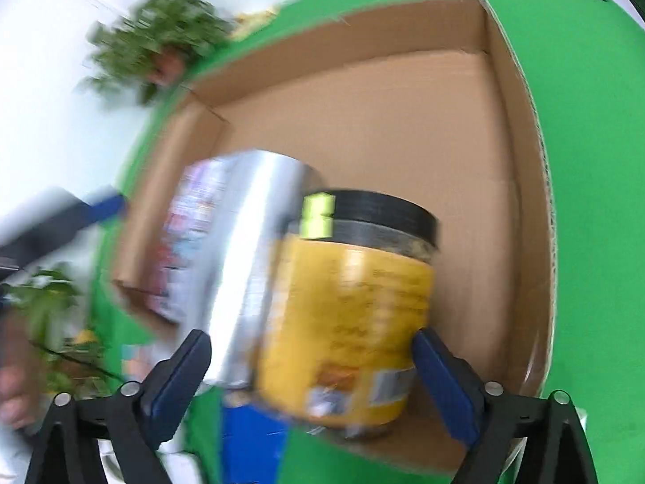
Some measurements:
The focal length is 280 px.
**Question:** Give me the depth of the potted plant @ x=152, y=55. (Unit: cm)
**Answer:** 56.8

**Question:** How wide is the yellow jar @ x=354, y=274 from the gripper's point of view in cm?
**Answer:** 7.3

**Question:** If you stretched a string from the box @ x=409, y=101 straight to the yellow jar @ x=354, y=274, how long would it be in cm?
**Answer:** 18.5

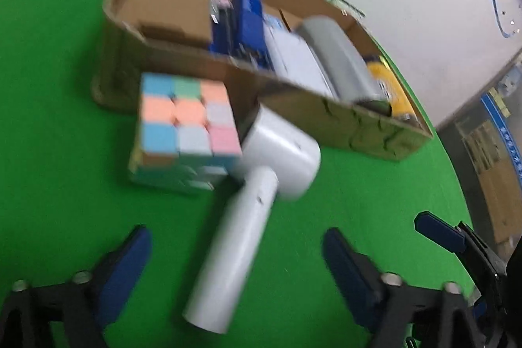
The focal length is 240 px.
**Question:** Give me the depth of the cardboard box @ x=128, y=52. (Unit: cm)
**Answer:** 13.0

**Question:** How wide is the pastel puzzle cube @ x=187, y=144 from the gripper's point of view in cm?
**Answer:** 5.7

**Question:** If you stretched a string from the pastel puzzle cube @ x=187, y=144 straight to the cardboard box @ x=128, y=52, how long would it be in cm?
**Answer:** 7.2

